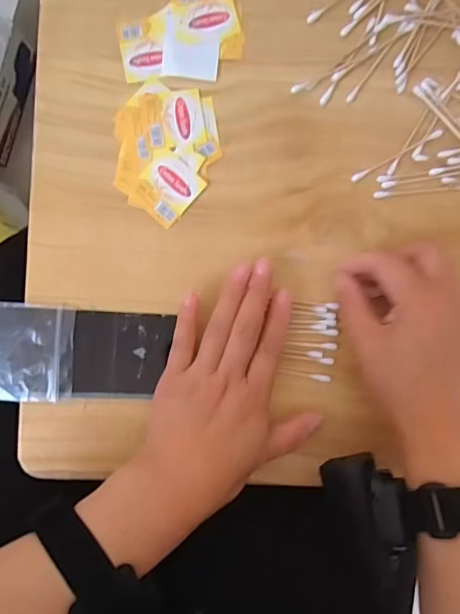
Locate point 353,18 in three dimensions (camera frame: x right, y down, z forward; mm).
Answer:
(88, -206, 330)

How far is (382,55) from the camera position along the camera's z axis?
1.082 ft

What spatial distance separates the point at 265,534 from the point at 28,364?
20.5 centimetres

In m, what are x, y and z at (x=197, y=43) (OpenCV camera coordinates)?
(-0.023, -0.185, 0.327)

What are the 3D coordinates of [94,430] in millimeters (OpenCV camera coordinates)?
(-95, 87, 326)

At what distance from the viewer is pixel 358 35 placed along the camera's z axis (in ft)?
1.08

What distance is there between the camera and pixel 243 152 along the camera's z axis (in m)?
0.33

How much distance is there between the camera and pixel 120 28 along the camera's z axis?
12.92 inches

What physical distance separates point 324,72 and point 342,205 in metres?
0.10

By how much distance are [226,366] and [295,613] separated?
0.17 metres

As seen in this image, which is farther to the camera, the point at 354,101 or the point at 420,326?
the point at 354,101

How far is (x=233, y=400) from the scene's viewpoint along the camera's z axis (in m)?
0.30

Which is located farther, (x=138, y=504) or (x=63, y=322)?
(x=63, y=322)

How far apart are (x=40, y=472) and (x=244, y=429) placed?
0.15 meters

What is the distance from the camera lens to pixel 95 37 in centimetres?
32.5

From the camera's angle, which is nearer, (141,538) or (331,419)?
(141,538)

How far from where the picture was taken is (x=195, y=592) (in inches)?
12.29

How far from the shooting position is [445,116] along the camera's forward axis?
0.33 m

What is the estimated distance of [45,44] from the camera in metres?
0.32

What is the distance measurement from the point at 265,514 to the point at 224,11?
1.177 ft

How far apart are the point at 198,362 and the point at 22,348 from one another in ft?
0.41
